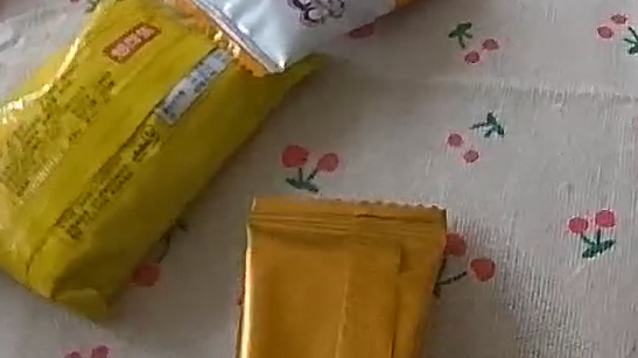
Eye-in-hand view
How wide is the yellow pack at (98, 154), so I know how far to open the claw in cm? Format: JSON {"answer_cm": 7.4}
Measure how far the gold bar wrapper at (337, 275) and the yellow pack at (98, 154) are from each other. I need it in cm. Format: JSON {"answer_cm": 7.7}
Checking: how far is the gold bar wrapper at (337, 275) from my camera right now in cm? Format: JSON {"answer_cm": 13.9}
